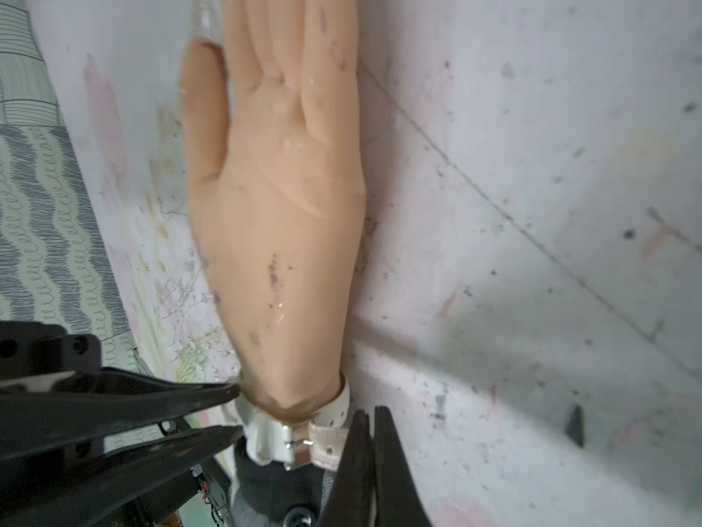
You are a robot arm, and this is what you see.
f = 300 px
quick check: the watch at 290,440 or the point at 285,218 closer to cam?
That would be the point at 285,218.
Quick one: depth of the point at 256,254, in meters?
0.102 m.
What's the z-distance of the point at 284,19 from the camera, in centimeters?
Depth: 8.0 cm.
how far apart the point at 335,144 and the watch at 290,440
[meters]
approx 0.099 m
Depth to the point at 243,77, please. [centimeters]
I'd say 9.8 cm.
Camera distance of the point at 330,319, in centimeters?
I'd say 10.2 cm.
